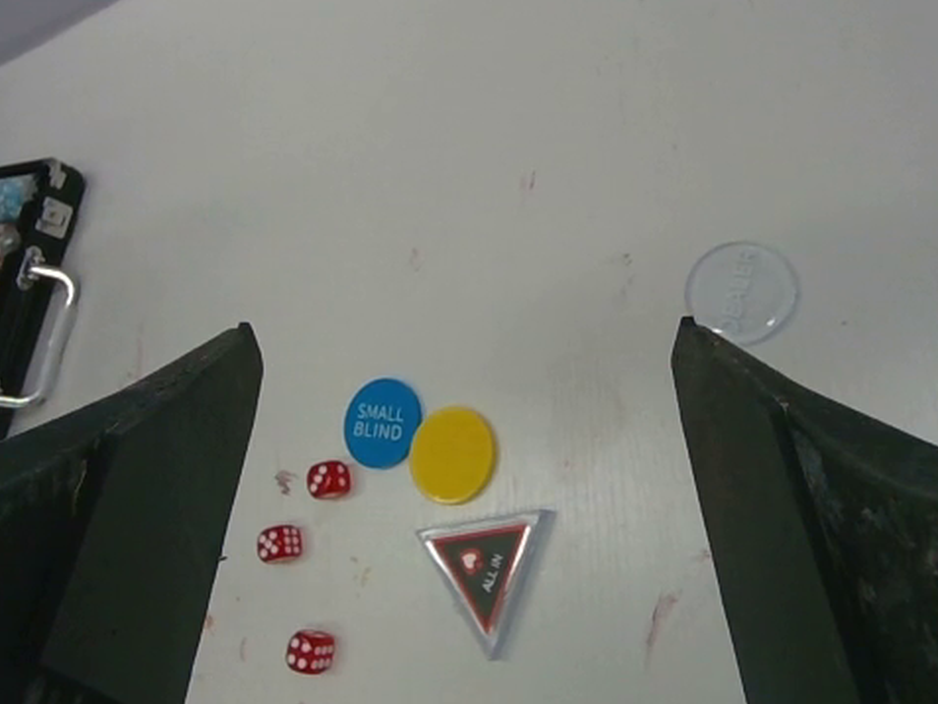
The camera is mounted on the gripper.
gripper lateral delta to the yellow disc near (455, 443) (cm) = 1.5 to the left
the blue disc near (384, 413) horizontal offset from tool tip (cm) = 5.6 to the left
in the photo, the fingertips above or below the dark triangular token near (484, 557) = above
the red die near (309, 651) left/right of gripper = left
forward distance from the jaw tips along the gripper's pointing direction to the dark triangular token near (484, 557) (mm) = 42
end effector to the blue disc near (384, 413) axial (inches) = 4.9
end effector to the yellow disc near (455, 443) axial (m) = 0.100
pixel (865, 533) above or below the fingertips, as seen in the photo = below
